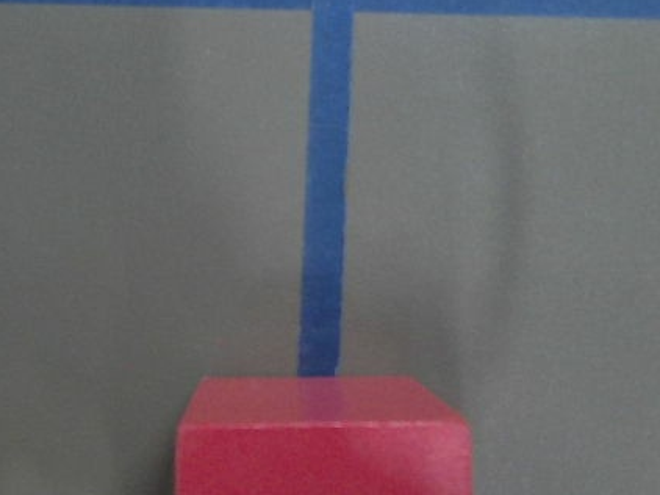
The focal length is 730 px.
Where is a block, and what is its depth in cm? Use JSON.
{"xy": [299, 467], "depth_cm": 12.6}
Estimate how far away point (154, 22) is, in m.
0.182
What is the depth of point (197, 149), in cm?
17.9
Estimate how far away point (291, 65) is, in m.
0.180
